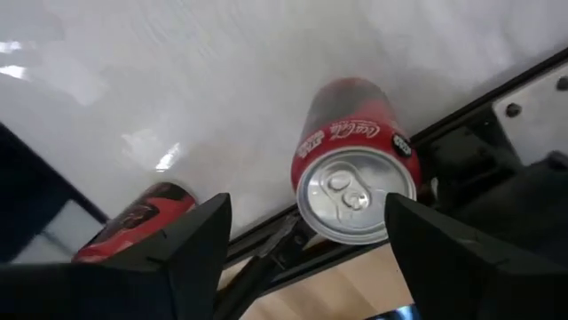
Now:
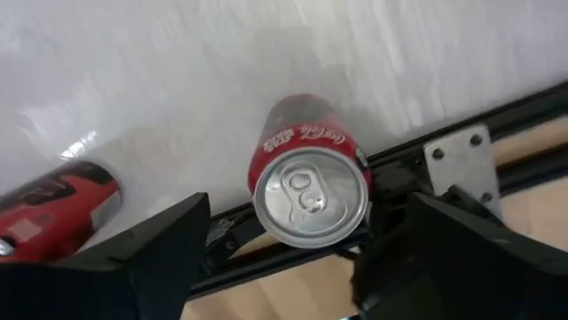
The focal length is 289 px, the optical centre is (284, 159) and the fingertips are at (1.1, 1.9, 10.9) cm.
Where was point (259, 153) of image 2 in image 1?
[296, 159]
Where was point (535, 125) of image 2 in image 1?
out of view
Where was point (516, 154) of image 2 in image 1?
out of view
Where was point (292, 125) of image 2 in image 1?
[322, 127]
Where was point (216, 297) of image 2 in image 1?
[300, 285]
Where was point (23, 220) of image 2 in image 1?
[125, 242]
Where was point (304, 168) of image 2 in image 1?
[341, 169]
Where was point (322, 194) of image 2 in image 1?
[364, 191]
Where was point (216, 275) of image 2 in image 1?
[296, 265]
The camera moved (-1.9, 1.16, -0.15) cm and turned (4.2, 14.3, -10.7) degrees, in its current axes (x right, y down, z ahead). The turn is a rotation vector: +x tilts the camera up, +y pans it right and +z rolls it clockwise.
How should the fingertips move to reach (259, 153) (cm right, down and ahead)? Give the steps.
Same point in image 1: (296, 159)
Lens distortion: small
Corrected for the turn = (296, 159) rotated by (-4.2, -14.3, 10.7) degrees = (221, 176)
Parallax in x = 221 - 259 = -38 px
Pixels from centre = 221 - 284 = -63 px
Depth = (focal length * move right - pixels from centre * move ahead) / parallax = (289 * (-1.9) - (-63) * (-0.15)) / (-38) = (-549.1 - 9.45) / (-38) = -558.55 / (-38) = 14.7 cm
Right of the camera = (x - centre x) * depth / focal length = (259 - 284) * 14.7 / 289 = -1.3 cm
Down from the camera = (y - centre y) * depth / focal length = (153 - 159) * 14.7 / 289 = -0.3 cm
Offset = (right, down, depth) - fingertips = (-1.3, -0.3, 14.7) - (1.1, 1.9, 10.9) = (-2.4, -2.2, 3.8) cm
Between the fingers? no
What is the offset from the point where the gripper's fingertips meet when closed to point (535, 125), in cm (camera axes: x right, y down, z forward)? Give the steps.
Same point in image 1: out of view, so can't triangulate
Estimated depth ~ 22.8 cm
Right of the camera ~ 20.1 cm
Down from the camera ~ -2.7 cm
Offset = (right, down, depth) - fingertips = (20.1, -2.7, 22.8) - (1.1, 1.9, 10.9) = (19.0, -4.6, 11.9) cm
Between the fingers? no
